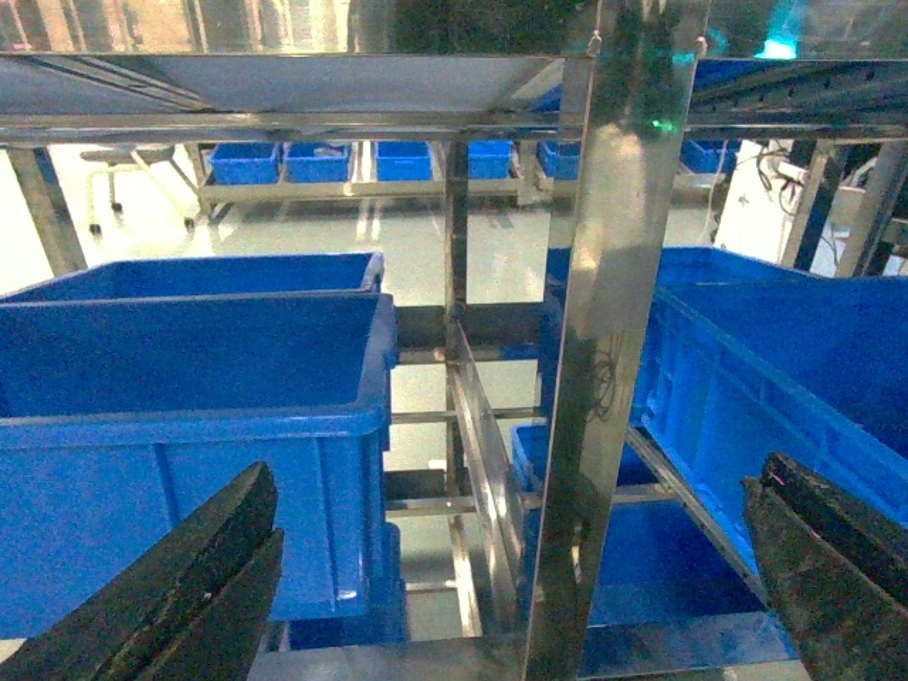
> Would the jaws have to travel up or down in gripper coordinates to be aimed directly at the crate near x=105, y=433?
Go down.
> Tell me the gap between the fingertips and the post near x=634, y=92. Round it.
6 inches in a straight line.
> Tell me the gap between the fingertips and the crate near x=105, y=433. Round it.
13 inches in a straight line.
